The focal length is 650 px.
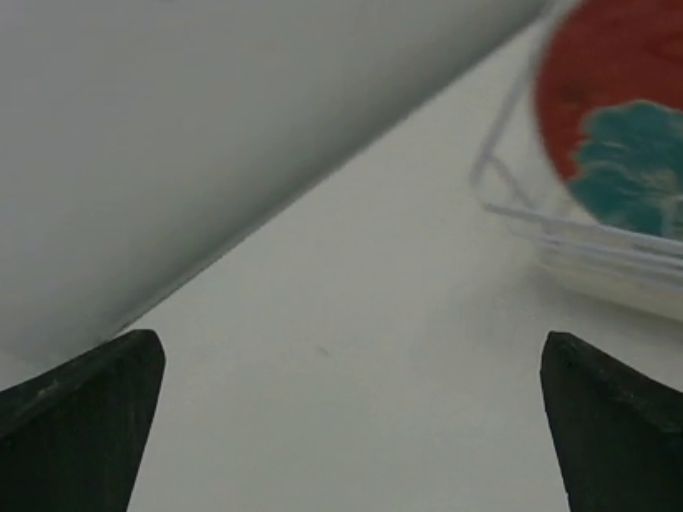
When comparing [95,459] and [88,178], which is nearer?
[95,459]

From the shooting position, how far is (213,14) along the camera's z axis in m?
0.51

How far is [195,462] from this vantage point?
1.698 ft

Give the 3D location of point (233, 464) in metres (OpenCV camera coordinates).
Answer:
(-0.083, 0.161, 0.500)

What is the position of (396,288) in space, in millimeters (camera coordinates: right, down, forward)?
(43, 25, 502)

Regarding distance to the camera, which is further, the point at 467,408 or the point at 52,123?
the point at 52,123

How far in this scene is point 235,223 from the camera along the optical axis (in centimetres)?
66.1

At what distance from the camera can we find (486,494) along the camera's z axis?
1.302 feet

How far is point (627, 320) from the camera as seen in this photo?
40.4 cm

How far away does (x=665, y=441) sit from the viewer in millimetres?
85

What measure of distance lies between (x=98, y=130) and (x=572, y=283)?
0.39 meters

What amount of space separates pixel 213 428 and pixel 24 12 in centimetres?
33.4

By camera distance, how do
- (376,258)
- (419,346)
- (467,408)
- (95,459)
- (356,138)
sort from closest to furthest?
1. (95,459)
2. (467,408)
3. (419,346)
4. (376,258)
5. (356,138)

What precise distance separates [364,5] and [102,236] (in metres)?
0.32

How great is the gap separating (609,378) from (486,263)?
1.215ft

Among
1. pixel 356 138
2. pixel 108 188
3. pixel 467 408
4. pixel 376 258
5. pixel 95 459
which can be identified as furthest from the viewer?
pixel 356 138

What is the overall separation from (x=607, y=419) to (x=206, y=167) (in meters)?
0.54

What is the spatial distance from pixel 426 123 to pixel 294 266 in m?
0.17

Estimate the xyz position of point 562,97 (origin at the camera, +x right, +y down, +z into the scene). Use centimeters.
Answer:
(10.7, -7.6, 31.0)

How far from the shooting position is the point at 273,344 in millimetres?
535

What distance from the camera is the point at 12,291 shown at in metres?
0.63

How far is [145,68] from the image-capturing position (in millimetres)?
519

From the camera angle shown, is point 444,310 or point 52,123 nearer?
point 444,310
